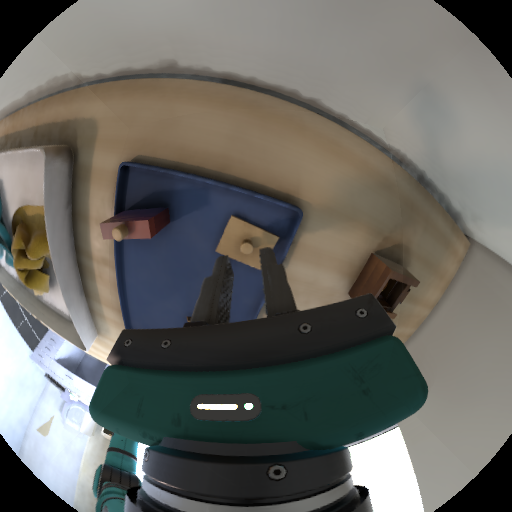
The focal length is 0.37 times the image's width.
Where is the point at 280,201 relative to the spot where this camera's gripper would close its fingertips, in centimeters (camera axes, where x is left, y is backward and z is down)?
(-3.0, -0.9, -5.4)

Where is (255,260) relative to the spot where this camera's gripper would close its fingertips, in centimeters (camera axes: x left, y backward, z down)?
(-0.7, -4.1, -0.1)

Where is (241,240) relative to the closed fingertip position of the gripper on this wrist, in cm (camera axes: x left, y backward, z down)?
(0.6, -3.0, -2.0)

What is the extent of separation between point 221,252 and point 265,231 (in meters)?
0.05

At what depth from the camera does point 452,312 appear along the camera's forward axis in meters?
0.23

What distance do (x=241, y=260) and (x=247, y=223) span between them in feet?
0.13

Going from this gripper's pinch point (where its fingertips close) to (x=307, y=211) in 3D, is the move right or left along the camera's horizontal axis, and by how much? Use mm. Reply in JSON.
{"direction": "right", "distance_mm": 59}

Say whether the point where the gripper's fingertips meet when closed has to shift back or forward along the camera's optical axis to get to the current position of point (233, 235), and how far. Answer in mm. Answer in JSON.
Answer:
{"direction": "forward", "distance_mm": 27}

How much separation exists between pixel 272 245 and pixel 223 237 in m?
0.05

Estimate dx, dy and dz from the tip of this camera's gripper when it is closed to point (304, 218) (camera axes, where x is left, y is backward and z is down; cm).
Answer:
(-5.7, -3.0, -4.3)

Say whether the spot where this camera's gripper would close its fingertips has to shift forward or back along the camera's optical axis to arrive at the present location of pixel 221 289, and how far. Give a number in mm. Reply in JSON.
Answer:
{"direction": "back", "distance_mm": 44}

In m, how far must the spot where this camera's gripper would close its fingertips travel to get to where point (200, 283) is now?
0.08

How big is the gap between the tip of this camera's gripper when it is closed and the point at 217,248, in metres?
0.05

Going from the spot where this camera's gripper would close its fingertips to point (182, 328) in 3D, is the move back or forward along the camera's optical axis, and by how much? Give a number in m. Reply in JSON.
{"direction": "back", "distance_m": 0.087}

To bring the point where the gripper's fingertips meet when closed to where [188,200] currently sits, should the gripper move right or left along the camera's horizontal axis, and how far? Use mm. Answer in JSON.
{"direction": "left", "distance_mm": 56}

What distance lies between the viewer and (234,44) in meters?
0.07

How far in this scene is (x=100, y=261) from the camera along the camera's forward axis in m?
0.20

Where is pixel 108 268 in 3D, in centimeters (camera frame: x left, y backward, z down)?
(20.1, -20.0, 1.7)

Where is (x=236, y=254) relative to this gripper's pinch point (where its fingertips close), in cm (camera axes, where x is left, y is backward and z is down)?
(1.2, -3.7, -0.7)

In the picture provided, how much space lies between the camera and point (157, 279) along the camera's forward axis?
8.06 inches
